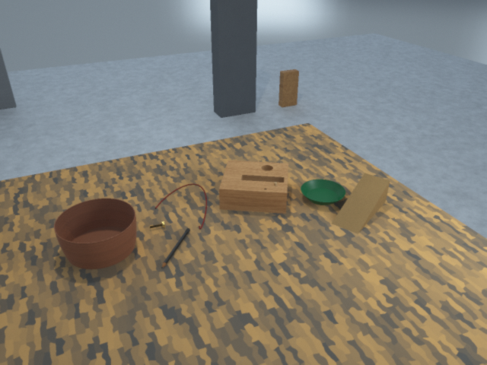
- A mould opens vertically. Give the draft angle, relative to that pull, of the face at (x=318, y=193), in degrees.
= 90
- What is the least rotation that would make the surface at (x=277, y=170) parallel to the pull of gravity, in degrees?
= 89
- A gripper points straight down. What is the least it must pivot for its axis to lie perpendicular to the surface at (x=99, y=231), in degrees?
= 1
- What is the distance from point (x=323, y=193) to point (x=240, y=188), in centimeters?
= 23
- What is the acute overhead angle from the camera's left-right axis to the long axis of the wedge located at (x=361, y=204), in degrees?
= 53
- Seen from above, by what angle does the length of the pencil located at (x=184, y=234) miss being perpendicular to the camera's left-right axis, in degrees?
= 17
